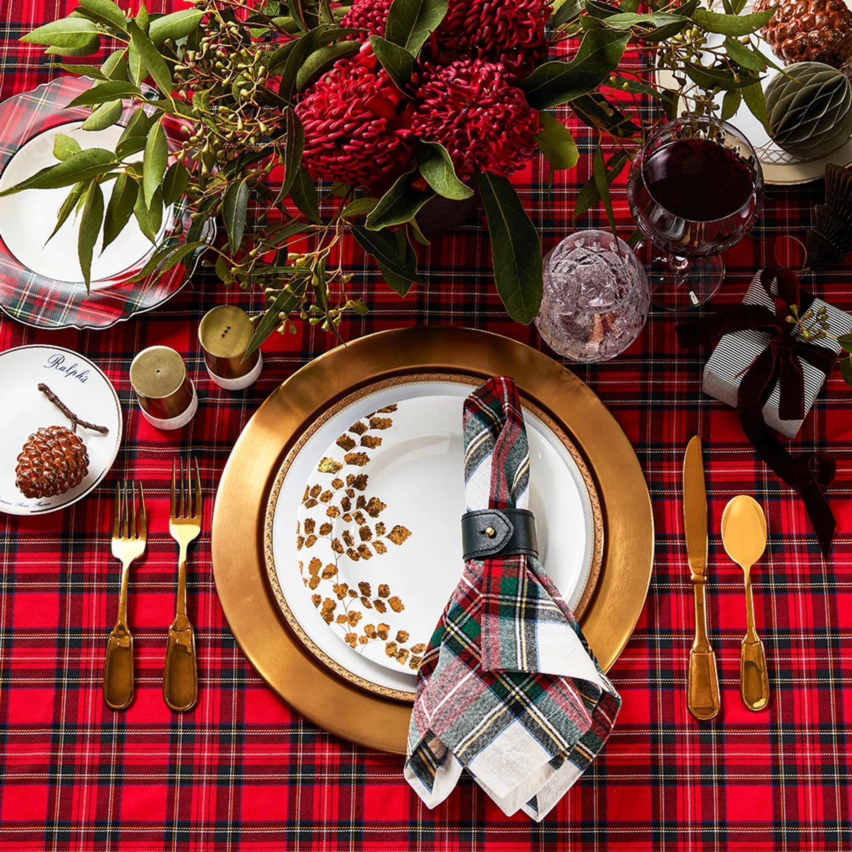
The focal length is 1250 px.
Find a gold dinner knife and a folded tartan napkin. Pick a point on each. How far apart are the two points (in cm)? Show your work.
Gold dinner knife: pixel (696, 553), depth ~ 98.3 cm
Folded tartan napkin: pixel (507, 653), depth ~ 90.2 cm
Difference across the image ~ 16.6 cm
Depth difference = 98.3 - 90.2 = 8.1 cm
Distance = sqrt(difference across the image**2 + depth difference**2) = sqrt(16.6**2 + 8.1**2) = 18.5 cm
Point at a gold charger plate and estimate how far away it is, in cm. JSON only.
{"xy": [328, 391], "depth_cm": 100.2}
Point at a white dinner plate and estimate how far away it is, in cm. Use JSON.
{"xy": [404, 525], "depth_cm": 99.2}
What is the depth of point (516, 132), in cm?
75.5
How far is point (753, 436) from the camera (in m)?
0.988
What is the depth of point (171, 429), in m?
1.014
